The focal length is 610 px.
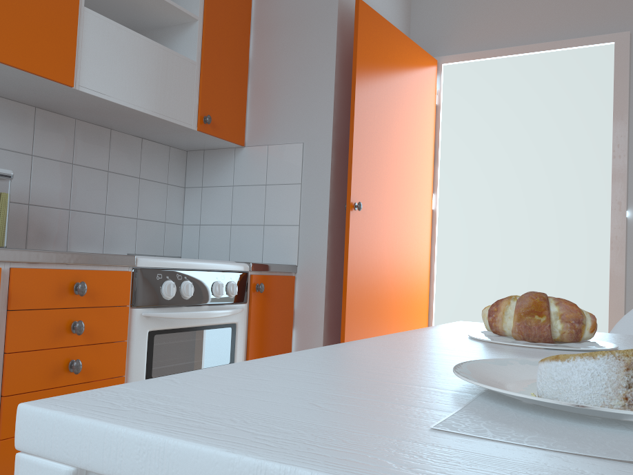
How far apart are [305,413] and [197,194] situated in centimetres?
277

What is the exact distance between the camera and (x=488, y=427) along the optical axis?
0.30m

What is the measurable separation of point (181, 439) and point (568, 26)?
3.36 meters

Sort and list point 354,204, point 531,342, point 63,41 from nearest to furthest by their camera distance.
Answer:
point 531,342 → point 63,41 → point 354,204

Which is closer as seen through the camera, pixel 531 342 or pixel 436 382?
pixel 436 382

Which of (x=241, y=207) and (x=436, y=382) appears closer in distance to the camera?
(x=436, y=382)

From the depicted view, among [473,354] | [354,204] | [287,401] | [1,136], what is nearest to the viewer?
[287,401]

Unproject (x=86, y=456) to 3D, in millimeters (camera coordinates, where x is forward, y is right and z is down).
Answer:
(277, -105, 100)

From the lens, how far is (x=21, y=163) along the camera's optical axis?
2240mm

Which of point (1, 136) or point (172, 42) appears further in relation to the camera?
point (172, 42)

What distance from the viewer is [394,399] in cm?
36

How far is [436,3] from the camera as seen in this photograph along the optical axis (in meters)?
3.46

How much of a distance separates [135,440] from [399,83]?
2.88 m

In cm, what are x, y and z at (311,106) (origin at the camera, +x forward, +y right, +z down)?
(273, -2, -59)

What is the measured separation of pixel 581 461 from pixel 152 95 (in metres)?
2.32

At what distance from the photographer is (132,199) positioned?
2.73m

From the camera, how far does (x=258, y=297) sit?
2.44 metres

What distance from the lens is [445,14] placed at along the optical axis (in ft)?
11.3

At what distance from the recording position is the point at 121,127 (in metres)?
2.58

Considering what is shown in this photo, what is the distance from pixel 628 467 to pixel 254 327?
222 cm

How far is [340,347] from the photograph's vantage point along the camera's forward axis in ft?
1.95

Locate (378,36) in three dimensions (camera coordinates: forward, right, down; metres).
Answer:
(2.79, 0.28, -0.91)

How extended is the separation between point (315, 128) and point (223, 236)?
68 cm
